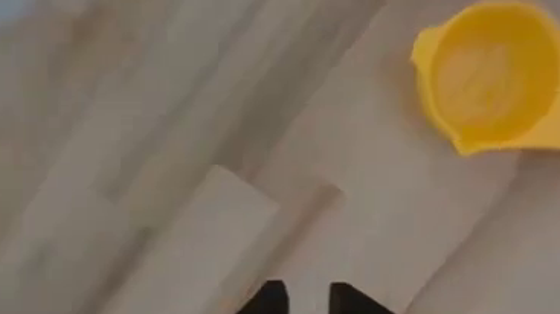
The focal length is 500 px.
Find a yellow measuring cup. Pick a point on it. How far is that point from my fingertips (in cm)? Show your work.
Where the fingertips would meet: at (316, 310), depth ≈ 11.0 cm
Yellow measuring cup: at (519, 92), depth ≈ 23.9 cm
Forward = object depth − fingertip depth = 23.9 − 11.0 = 12.9 cm
Right of the fingertips ≈ 11.1 cm
Down from the fingertips ≈ -8.3 cm
Total distance = √(forward² + right² + down²) = √(12.9² + 11.1² + (-8.3)²) = 18.9 cm
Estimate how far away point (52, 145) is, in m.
0.26
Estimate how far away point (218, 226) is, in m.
0.27
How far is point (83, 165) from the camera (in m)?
0.26
